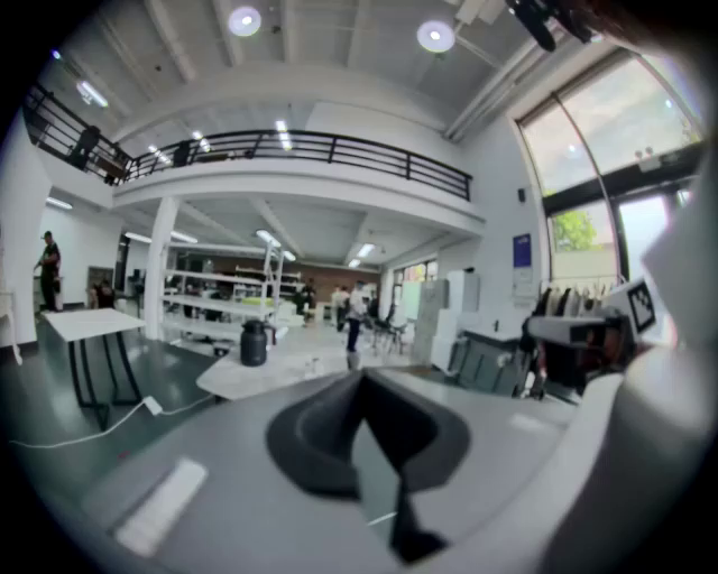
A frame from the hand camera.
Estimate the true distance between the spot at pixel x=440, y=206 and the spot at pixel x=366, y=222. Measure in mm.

About 1261 millimetres.

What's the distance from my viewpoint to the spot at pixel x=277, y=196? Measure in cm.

The camera is 199.2 centimetres from the spot at pixel x=277, y=196.

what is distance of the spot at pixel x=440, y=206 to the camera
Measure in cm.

Close to 227.0 centimetres.

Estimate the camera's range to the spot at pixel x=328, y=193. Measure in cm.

Around 200.0 centimetres.

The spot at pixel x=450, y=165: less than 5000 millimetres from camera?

yes

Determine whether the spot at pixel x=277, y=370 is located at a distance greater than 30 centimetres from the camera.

yes

